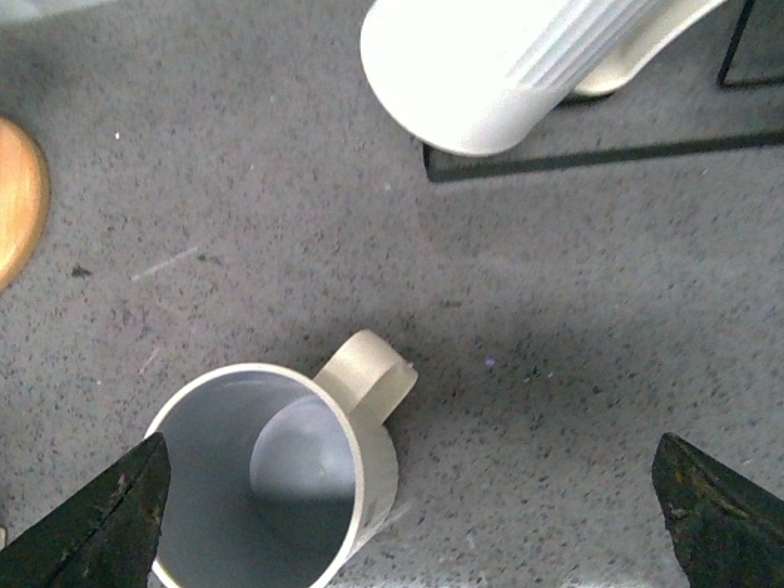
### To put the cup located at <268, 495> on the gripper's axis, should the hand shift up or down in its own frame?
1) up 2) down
2) down

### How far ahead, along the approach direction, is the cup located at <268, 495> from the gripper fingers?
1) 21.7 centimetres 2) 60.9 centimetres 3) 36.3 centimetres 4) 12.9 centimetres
4) 12.9 centimetres

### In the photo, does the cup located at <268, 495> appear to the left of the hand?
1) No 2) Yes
2) Yes

